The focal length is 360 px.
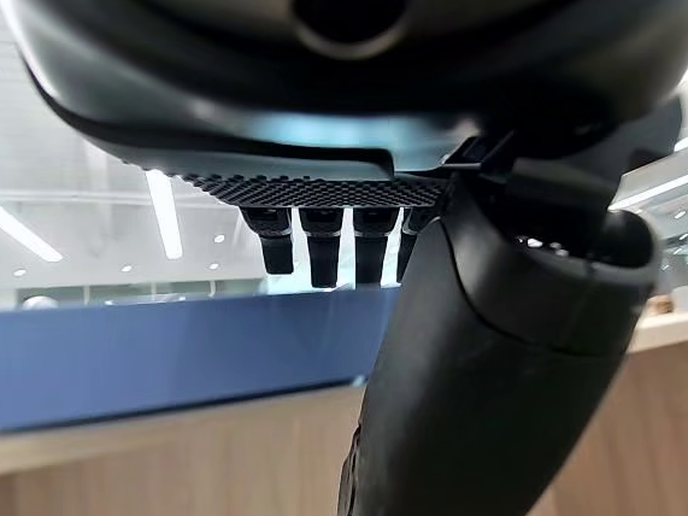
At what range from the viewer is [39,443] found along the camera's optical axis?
0.112 metres

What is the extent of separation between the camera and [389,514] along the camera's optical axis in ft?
0.258

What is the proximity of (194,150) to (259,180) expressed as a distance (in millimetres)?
19

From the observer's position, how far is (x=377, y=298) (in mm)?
130

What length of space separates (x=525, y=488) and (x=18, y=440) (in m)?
0.142

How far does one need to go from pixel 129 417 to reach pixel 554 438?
0.390 ft

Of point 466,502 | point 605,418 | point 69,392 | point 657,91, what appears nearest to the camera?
point 657,91

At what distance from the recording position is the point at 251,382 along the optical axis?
0.388 ft

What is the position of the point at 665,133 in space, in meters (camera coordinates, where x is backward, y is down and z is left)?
(-0.053, -0.018, -0.047)

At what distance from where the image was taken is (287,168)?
0.069m

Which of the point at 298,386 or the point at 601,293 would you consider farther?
the point at 298,386

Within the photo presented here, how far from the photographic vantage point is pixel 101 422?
0.115 metres

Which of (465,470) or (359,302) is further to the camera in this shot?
(359,302)

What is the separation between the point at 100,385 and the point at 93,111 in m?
0.092

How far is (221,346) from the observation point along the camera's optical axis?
0.115 metres

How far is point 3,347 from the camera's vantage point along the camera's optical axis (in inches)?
4.16

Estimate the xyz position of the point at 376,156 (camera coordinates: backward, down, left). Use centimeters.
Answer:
(-6.1, -1.7, -0.5)
